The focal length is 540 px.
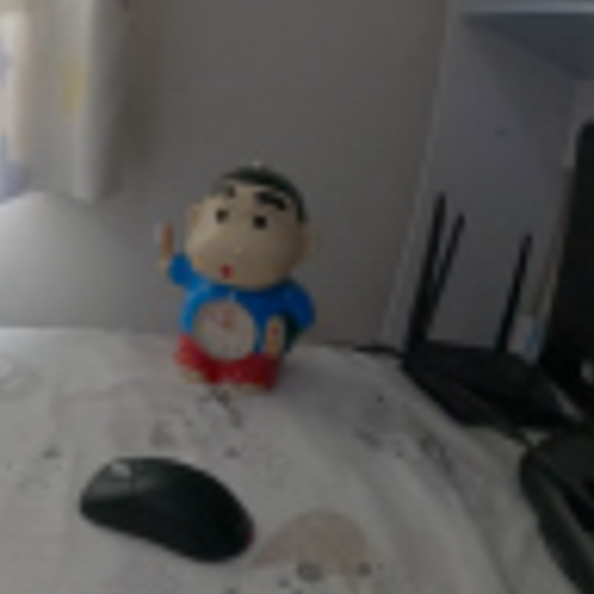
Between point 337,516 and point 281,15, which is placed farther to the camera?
point 281,15

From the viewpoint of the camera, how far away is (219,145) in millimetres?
800

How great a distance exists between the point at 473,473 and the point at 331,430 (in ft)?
0.503

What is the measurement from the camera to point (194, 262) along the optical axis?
495 millimetres

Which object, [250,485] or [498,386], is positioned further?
[498,386]

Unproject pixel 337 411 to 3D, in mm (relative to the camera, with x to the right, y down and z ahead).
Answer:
(43, 117, 556)

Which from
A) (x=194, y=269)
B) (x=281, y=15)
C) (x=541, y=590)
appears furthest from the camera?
(x=281, y=15)

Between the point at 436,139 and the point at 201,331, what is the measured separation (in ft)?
1.689

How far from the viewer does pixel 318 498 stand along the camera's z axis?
1.382 feet

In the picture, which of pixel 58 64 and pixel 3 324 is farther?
pixel 3 324

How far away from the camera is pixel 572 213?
0.561 meters

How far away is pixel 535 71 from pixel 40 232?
868mm

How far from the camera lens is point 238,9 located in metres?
0.732

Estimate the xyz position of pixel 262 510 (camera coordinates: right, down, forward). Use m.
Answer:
(-0.023, 0.162, 0.393)

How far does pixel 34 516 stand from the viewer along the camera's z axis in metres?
0.325

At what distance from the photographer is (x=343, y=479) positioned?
1.481ft

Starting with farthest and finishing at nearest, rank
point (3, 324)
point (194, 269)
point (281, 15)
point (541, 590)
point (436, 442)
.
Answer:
1. point (3, 324)
2. point (281, 15)
3. point (436, 442)
4. point (194, 269)
5. point (541, 590)

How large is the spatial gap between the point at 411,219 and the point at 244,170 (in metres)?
0.436

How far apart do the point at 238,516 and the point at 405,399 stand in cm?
31.4

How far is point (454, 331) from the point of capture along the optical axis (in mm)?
940

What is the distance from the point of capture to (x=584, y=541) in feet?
1.246

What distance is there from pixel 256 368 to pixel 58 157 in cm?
43.7

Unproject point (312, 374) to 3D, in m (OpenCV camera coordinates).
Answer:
(0.018, 0.087, 0.620)
